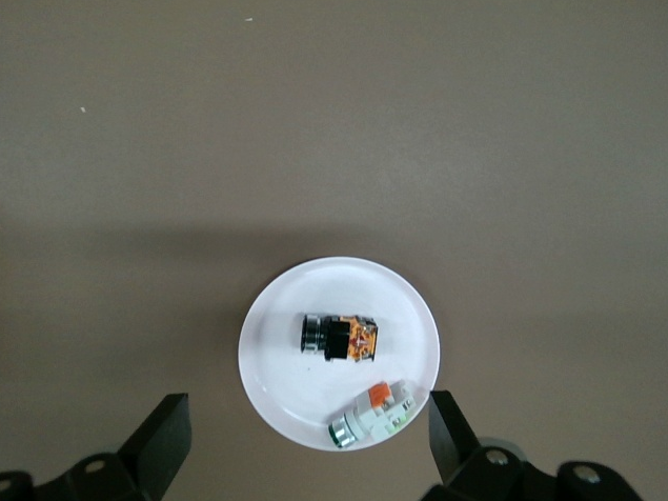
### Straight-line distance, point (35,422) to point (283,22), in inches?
17.3 in

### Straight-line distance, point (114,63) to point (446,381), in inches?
16.6 in

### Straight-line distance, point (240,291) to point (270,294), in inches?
1.2 in

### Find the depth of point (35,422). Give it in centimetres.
38.9 cm

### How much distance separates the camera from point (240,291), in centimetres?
38.0 cm

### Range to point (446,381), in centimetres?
39.3 cm

